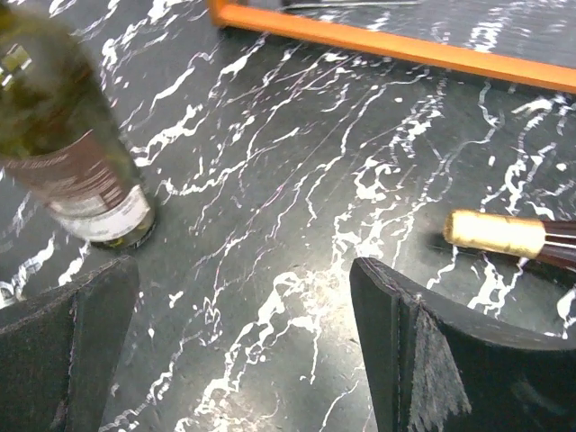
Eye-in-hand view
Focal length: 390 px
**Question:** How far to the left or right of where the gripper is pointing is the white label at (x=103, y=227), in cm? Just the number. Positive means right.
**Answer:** -11

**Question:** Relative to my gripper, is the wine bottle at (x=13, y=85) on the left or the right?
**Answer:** left

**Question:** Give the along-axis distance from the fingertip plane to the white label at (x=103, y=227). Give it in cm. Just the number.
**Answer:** 10

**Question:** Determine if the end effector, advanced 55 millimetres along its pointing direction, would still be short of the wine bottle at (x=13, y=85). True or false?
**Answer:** true

